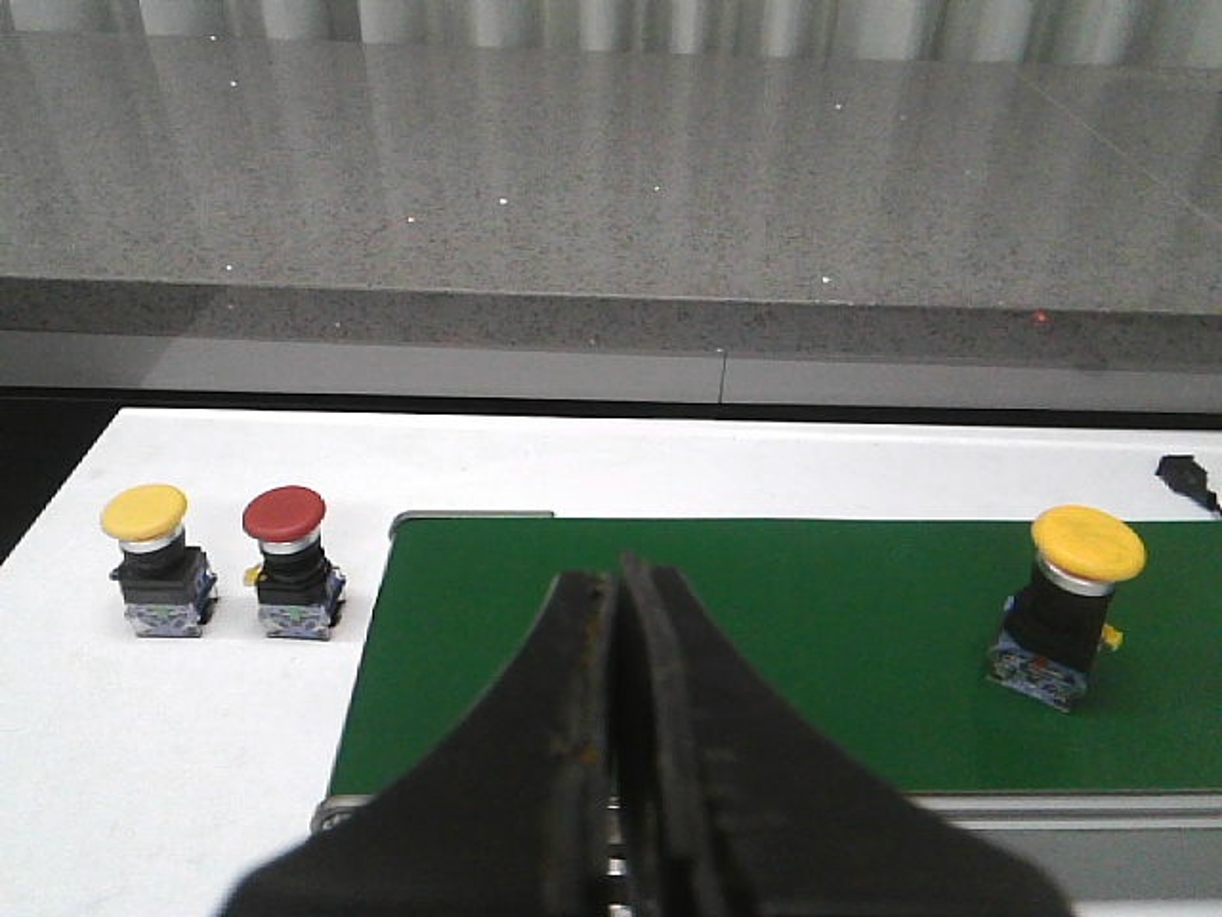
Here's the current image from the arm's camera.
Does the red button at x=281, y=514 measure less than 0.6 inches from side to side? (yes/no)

No

